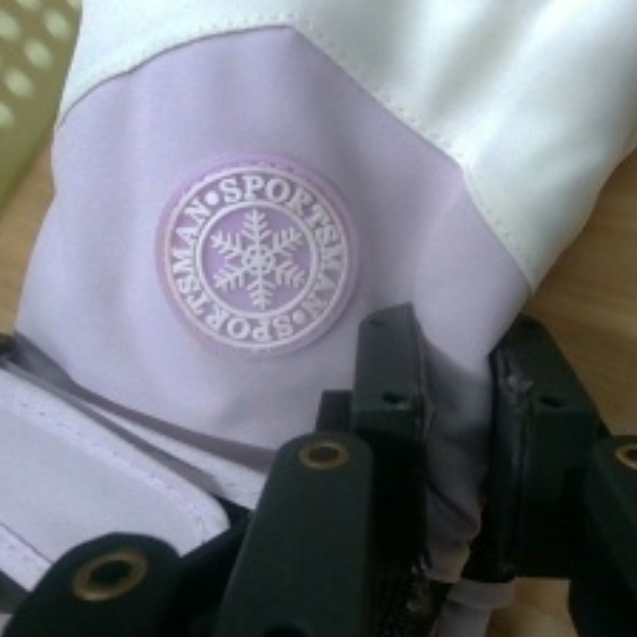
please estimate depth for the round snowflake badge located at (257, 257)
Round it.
9 cm
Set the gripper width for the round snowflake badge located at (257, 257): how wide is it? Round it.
3 cm
